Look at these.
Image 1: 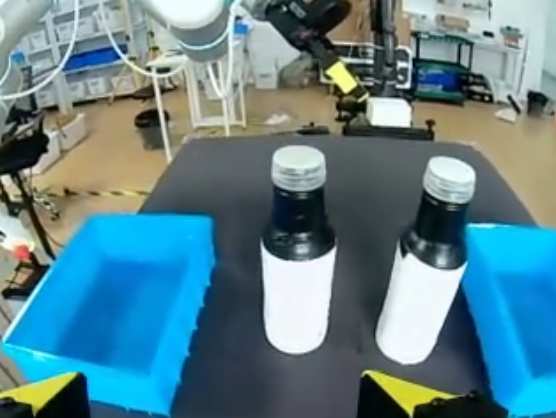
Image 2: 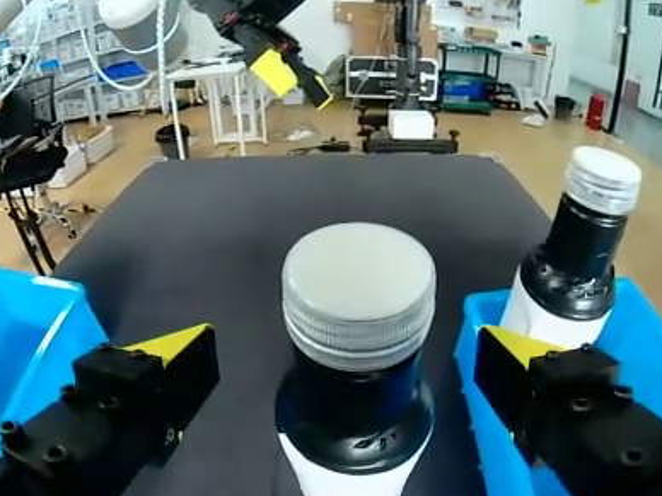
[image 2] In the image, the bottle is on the right.
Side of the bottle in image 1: right.
